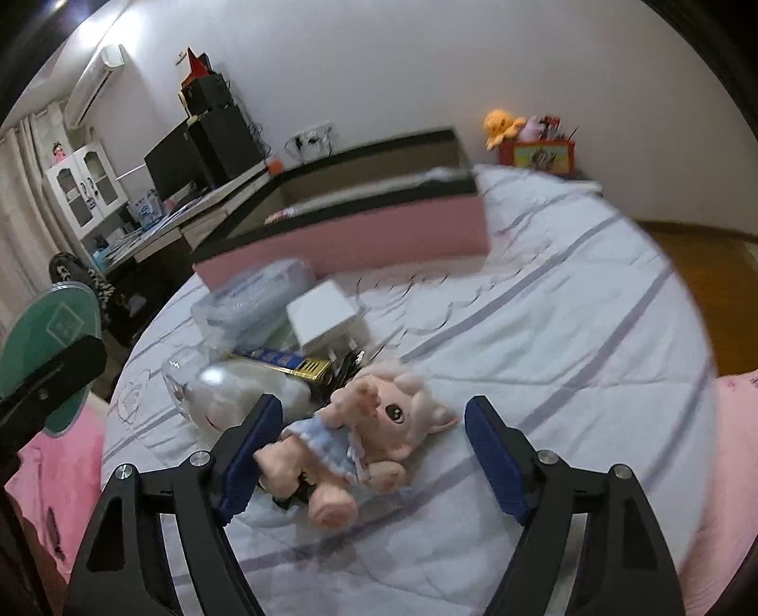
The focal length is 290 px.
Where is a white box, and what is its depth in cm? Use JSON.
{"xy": [324, 320], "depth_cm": 16.1}
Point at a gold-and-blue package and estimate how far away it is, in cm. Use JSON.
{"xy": [284, 362], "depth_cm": 15.2}
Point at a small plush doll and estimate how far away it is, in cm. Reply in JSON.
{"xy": [360, 435], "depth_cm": 9.3}
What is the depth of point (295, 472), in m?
0.080
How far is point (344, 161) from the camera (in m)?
0.371
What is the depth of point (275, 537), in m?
0.097
